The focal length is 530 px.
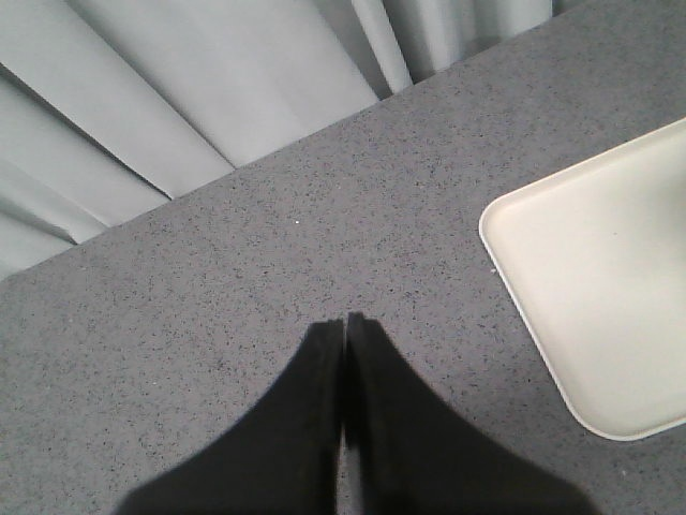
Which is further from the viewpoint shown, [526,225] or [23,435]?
[23,435]

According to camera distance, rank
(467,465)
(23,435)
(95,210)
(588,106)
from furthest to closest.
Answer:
(95,210) > (23,435) > (588,106) > (467,465)

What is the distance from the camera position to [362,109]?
61.0cm

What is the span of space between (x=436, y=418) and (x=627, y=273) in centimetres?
40.3

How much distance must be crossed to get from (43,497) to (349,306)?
0.341 metres

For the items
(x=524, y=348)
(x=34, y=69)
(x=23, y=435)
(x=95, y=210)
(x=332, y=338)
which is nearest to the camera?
(x=332, y=338)

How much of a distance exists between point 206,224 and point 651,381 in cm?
45.3

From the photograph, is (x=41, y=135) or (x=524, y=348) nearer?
(x=524, y=348)

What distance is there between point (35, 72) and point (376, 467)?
509mm

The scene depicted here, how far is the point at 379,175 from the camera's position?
55.4 centimetres

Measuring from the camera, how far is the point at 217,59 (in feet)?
1.716

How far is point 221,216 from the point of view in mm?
603

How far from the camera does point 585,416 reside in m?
0.377

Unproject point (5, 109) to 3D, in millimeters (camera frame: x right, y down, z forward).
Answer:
(-311, -116, 492)

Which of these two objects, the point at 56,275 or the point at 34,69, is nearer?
the point at 34,69

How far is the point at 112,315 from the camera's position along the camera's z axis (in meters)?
0.585

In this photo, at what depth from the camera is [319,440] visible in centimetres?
6.7

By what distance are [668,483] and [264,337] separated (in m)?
0.334

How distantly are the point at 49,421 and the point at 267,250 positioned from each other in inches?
10.98

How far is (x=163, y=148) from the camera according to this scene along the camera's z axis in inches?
22.53

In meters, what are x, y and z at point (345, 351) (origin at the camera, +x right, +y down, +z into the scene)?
(0.000, 0.022, 0.102)

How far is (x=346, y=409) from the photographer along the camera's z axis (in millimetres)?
108

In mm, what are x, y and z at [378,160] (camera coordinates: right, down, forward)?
(38, -81, 564)
